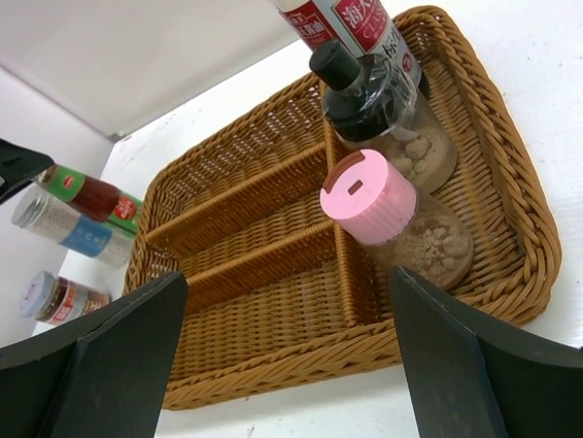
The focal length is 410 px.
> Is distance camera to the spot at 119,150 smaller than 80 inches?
yes
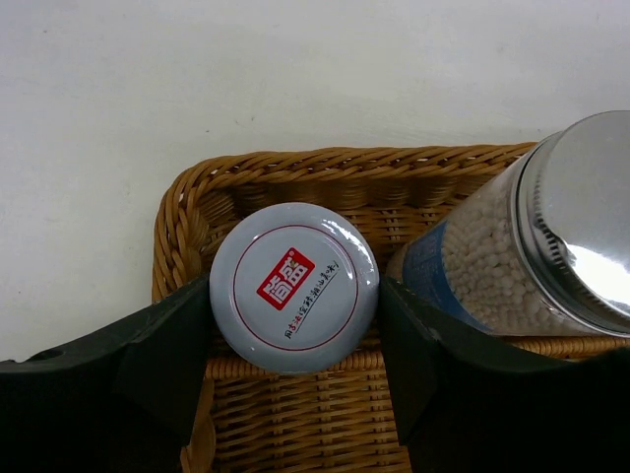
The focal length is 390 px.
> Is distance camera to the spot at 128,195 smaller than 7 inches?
no
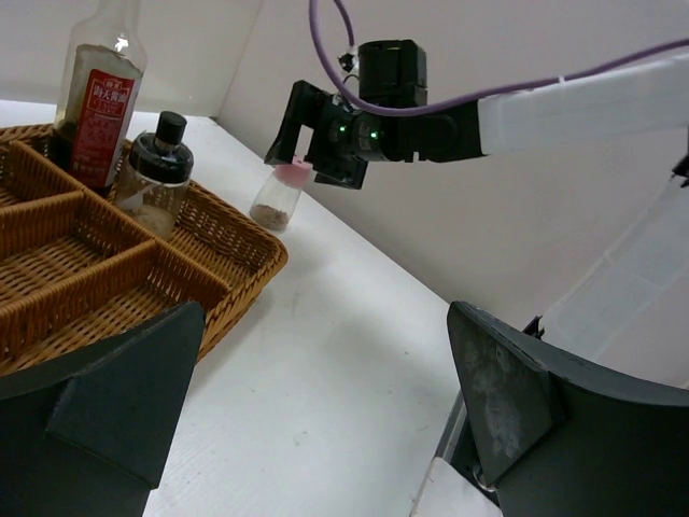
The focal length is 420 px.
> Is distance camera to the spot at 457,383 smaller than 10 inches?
no
